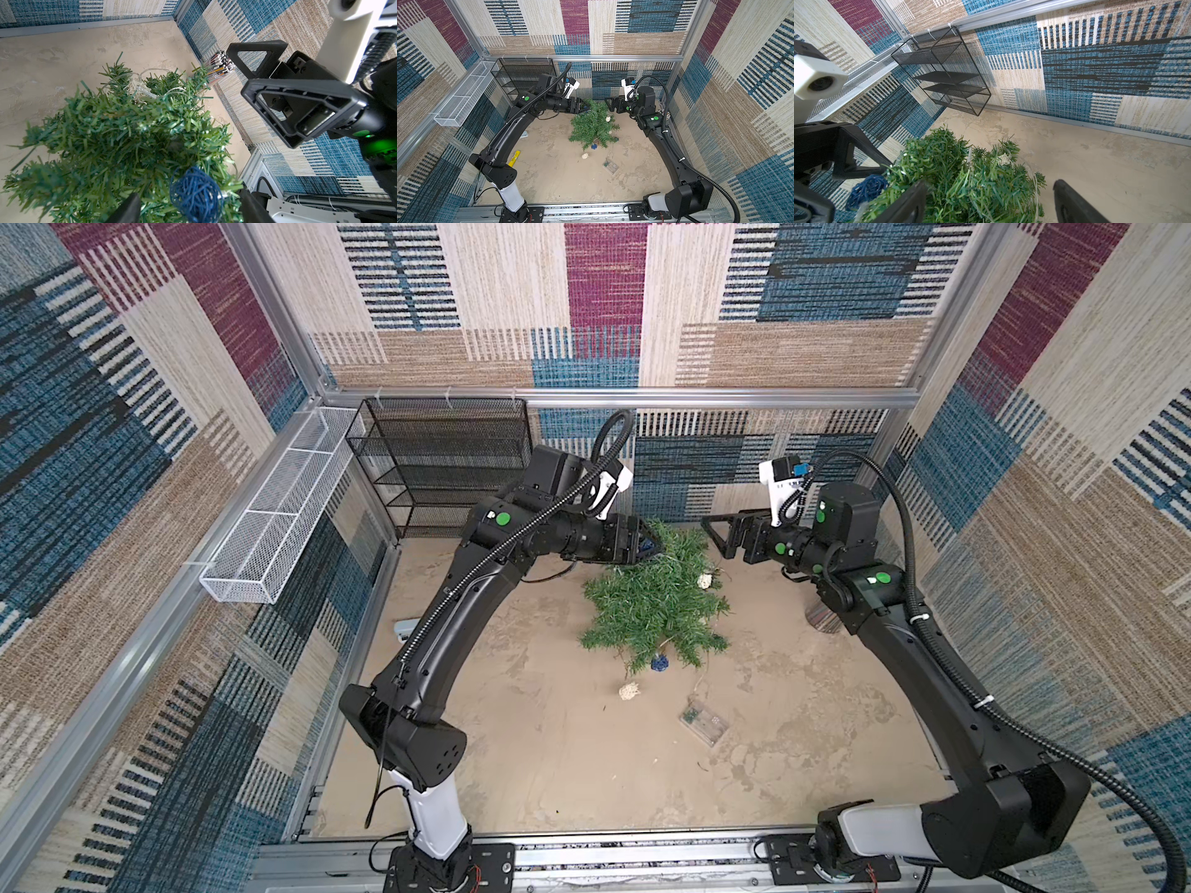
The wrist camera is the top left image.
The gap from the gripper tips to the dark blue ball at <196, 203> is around 0.006 m.
